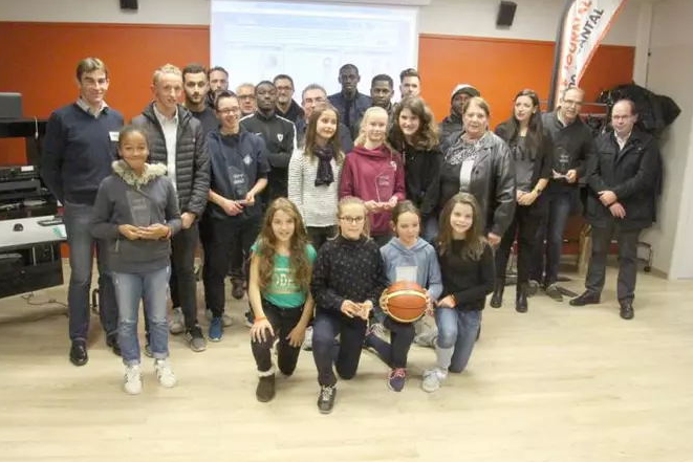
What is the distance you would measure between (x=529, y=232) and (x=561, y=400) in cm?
166

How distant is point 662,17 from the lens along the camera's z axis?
5.96 metres

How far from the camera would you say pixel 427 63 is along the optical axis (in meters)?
5.88

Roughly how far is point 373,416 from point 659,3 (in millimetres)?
5358

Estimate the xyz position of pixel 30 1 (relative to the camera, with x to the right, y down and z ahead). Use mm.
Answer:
(-2786, -2027, 5197)

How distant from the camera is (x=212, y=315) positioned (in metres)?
3.90

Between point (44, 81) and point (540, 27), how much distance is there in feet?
15.8

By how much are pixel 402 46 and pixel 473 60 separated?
0.76 meters

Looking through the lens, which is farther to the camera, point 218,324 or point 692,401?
point 218,324

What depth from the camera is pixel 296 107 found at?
4.91m

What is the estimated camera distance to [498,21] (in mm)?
5892

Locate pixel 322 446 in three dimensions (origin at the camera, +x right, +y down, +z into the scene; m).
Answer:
(-0.11, 0.97, 2.66)

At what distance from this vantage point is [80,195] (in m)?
3.25

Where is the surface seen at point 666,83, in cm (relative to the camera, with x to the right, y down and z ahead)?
(314, -145, 586)

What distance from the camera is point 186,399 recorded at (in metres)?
3.03

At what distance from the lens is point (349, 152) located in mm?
3665

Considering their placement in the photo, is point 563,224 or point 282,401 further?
point 563,224

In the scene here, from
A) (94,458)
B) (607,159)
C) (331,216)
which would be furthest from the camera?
(607,159)

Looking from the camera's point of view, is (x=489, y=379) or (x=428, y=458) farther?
(x=489, y=379)

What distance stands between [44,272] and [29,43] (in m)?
2.28

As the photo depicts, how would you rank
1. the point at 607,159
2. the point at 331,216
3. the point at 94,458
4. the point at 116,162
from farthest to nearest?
1. the point at 607,159
2. the point at 331,216
3. the point at 116,162
4. the point at 94,458

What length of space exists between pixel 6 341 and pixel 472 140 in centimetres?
321

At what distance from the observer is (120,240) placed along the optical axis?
9.71 ft
